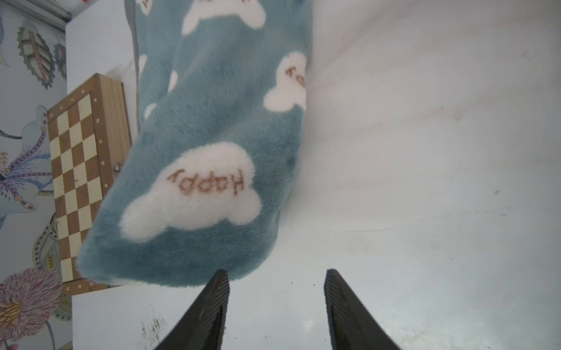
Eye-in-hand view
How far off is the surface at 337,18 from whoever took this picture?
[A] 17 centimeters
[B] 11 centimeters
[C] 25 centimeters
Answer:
[A]
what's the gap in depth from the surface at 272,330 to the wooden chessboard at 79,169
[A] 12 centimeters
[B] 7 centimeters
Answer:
[B]
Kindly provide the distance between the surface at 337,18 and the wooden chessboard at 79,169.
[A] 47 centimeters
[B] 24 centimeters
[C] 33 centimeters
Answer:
[C]
